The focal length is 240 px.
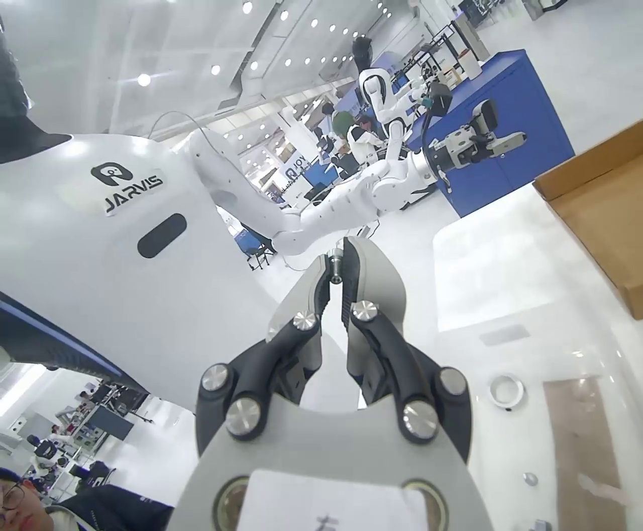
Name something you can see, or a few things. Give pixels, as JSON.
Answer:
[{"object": "small metal screw", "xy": [336, 266]}, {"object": "ring", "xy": [508, 391]}]

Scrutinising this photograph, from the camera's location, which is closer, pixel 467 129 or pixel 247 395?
pixel 247 395

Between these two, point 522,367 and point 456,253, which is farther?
point 456,253

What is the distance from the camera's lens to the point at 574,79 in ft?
6.598

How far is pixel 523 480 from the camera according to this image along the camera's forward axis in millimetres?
252

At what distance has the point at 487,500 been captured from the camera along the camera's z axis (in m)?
0.261

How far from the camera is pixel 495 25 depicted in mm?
4507

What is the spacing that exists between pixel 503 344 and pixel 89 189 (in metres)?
0.535

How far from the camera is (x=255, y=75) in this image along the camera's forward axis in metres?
5.186

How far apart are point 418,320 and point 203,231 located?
1.450 meters

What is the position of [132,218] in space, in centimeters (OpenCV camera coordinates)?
(-20.0, -3.5, 23.0)

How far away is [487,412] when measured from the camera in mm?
329

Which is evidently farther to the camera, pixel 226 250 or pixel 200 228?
pixel 226 250

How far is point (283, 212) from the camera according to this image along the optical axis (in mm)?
601

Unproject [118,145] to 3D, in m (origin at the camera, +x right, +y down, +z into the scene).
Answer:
(-0.248, -0.127, 0.261)

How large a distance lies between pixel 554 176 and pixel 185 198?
658mm

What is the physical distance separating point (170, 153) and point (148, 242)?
15.5cm

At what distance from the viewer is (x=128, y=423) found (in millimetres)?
3641
